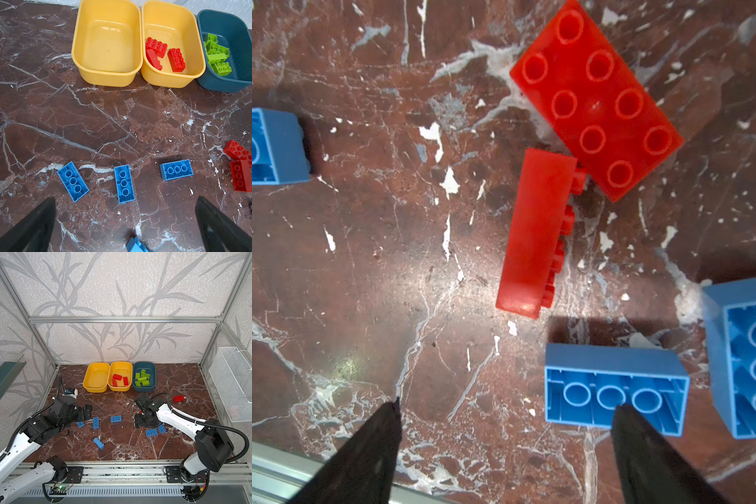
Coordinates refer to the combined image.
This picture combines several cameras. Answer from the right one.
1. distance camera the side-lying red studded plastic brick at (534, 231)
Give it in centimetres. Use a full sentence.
The distance from the camera to the side-lying red studded plastic brick at (534, 231) is 11.3cm.
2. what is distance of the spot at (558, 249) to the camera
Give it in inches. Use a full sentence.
From the viewpoint of this photo, the spot at (558, 249) is 4.7in away.
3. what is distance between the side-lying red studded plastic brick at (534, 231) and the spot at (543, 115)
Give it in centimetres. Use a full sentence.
The side-lying red studded plastic brick at (534, 231) and the spot at (543, 115) sit about 4.3cm from each other.
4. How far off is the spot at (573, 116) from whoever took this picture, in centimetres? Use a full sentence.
Seen from the camera, the spot at (573, 116) lies at a depth of 11.1cm.
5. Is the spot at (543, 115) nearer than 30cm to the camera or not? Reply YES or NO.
YES.
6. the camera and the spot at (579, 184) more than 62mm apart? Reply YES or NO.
YES.
